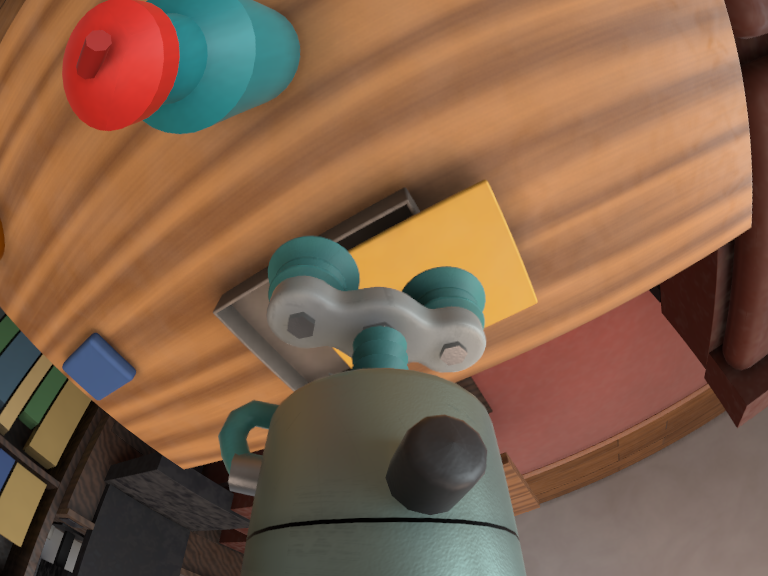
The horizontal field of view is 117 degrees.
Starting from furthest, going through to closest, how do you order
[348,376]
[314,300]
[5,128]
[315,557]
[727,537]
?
[727,537] → [5,128] → [314,300] → [348,376] → [315,557]

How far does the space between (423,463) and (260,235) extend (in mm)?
259

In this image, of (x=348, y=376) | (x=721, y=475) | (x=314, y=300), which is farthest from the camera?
(x=721, y=475)

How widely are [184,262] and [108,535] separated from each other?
1624 mm

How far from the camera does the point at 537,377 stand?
148.9 cm

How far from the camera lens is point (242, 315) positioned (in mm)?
312

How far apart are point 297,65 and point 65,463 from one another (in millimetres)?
2012

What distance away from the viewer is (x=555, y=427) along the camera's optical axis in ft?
5.662

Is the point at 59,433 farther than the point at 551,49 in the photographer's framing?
Yes

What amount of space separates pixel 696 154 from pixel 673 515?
283.6 centimetres

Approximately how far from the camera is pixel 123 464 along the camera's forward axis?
1191 mm

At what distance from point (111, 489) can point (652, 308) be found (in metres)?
2.455

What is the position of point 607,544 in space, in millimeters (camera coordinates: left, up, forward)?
(-1560, -1790, 1852)

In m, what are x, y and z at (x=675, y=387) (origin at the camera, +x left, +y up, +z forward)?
(-1.662, -0.567, 1.631)

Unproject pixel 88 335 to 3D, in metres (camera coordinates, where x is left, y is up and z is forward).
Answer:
(0.337, -0.054, 0.332)

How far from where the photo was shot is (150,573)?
1.078m

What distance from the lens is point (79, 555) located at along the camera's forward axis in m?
0.877

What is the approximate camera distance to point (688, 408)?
1.822 metres

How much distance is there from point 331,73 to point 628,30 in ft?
0.704

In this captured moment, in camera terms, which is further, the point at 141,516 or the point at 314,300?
the point at 141,516

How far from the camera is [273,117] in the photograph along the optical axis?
0.735 feet

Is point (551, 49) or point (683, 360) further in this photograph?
point (683, 360)

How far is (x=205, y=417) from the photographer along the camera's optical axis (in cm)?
40.5
